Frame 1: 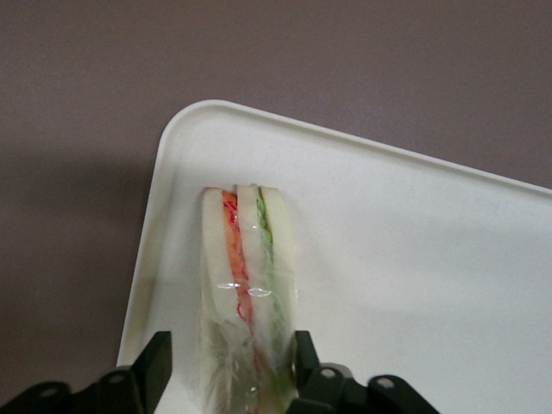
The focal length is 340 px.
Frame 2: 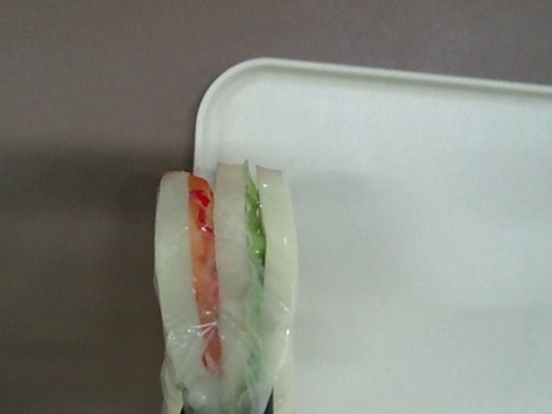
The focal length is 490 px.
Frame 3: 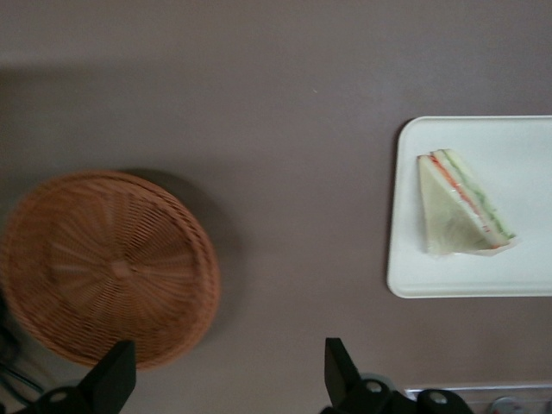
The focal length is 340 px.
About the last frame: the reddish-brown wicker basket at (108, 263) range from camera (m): 0.484
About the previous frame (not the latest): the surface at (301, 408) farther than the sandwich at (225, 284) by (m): 0.112
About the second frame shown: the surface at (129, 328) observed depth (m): 0.263
